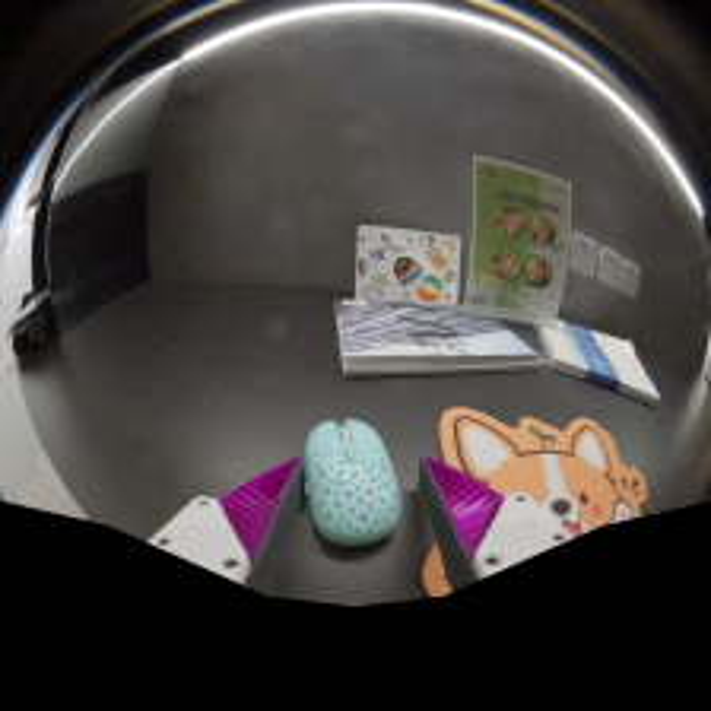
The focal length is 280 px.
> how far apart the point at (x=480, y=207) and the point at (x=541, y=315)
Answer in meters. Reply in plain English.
A string stretched from the point at (x=480, y=207) to the point at (x=541, y=315) would measure 0.248 meters.
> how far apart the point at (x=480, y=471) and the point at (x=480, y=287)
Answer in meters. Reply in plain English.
A string stretched from the point at (x=480, y=471) to the point at (x=480, y=287) would measure 0.386 meters.
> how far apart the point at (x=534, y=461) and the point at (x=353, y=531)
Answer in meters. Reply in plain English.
A string stretched from the point at (x=534, y=461) to the point at (x=353, y=531) would measure 0.182 meters.
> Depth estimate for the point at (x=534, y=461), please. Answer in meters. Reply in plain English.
From the viewpoint of this photo, the point at (x=534, y=461) is 0.202 meters away.
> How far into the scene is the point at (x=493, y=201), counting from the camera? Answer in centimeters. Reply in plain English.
In this image, the depth of the point at (x=493, y=201) is roughly 40.1 centimeters.
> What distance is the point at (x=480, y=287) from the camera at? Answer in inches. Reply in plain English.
From the viewpoint of this photo, the point at (x=480, y=287) is 19.0 inches away.
